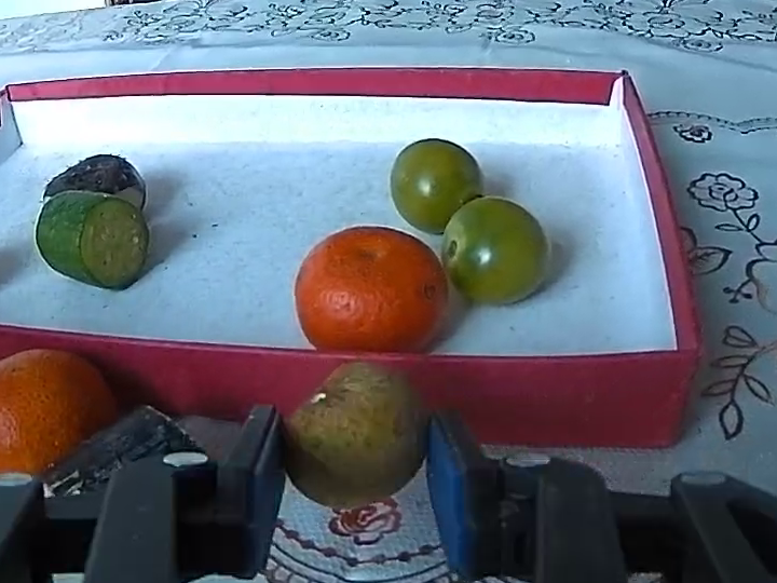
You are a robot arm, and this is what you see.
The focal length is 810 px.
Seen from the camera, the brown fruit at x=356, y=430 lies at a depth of 13 cm.
